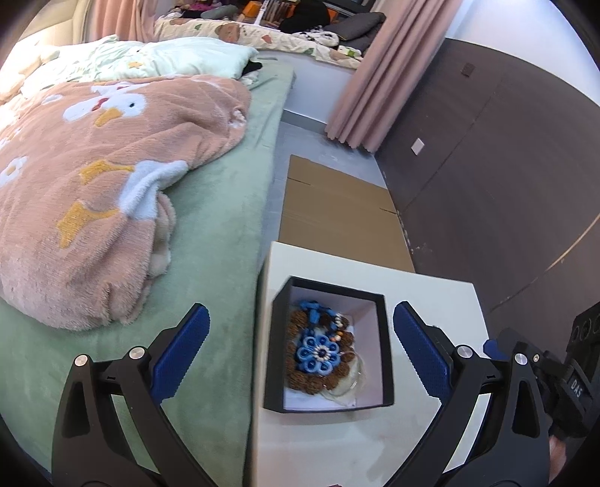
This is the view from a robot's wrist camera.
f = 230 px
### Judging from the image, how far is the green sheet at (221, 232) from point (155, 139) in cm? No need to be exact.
roughly 16 centimeters

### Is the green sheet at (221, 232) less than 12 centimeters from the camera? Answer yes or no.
no

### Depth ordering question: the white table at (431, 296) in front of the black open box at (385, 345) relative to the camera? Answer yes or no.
no

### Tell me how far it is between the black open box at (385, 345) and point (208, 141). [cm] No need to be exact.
roughly 39 centimeters

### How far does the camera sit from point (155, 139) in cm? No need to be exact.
roughly 24 centimeters

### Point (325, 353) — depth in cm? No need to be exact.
roughly 19 centimeters

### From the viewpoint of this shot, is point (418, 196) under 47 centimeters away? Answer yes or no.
no

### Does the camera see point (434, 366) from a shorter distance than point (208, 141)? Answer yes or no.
yes

